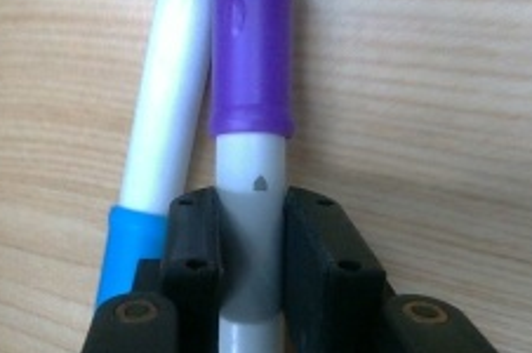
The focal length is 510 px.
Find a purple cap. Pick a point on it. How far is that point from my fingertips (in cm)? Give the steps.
Where the fingertips would meet: pixel (239, 241), depth ≈ 11.2 cm
Purple cap: pixel (250, 92), depth ≈ 8.6 cm
Forward = object depth − fingertip depth = 8.6 − 11.2 = -2.6 cm
Right of the fingertips ≈ 0.0 cm
Down from the fingertips ≈ -2.6 cm
Distance = √(forward² + right² + down²) = √((-2.6)² + 0.0² + (-2.6)²) = 3.7 cm
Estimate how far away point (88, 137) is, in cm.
13.6
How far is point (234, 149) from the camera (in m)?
0.088
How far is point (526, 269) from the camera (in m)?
0.099
